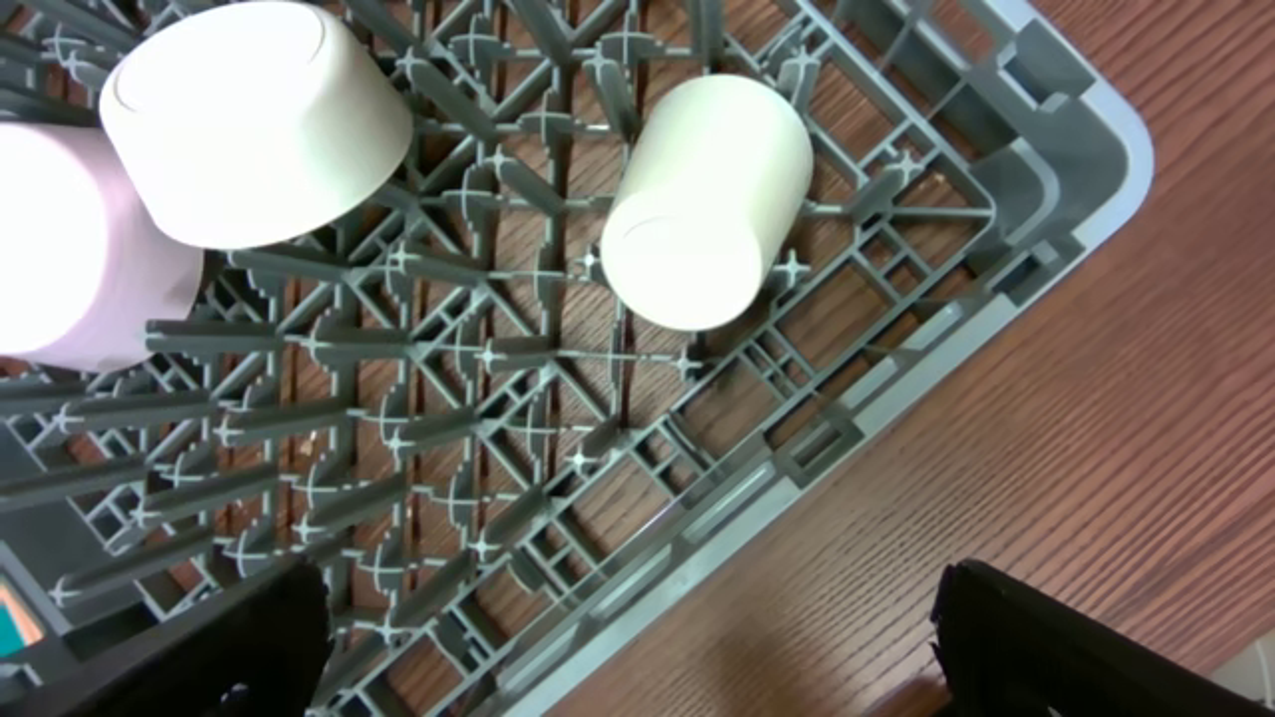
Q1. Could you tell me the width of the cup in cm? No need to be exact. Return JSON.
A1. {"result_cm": 6}

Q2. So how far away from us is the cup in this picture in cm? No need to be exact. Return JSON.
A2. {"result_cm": 21}

